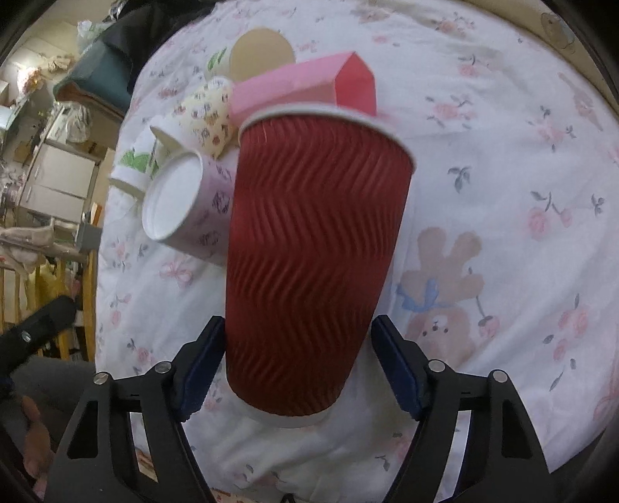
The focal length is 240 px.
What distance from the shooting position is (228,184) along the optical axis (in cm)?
11.6

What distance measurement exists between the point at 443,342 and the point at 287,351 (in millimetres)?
85

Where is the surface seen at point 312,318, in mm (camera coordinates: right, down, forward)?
(4, 21, 81)

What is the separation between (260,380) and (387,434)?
8.3 centimetres

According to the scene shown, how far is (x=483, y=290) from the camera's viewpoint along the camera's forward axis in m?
0.10

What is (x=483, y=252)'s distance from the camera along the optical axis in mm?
106

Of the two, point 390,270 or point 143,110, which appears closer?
point 390,270

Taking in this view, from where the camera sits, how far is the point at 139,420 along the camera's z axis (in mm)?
170

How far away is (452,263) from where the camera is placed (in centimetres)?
11.3

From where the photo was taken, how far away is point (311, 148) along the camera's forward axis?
0.235ft

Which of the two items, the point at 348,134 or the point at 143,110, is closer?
the point at 348,134

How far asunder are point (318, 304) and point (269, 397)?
4.8 cm

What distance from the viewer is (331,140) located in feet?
0.23

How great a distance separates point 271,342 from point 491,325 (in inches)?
4.57

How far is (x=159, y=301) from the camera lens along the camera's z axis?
0.626 ft

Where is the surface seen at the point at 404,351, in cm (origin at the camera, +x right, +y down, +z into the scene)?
(4.1, 3.6, 8.2)

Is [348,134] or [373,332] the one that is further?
[373,332]

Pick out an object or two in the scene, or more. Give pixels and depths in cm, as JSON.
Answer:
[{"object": "red cup", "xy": [313, 262], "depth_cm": 7.8}]
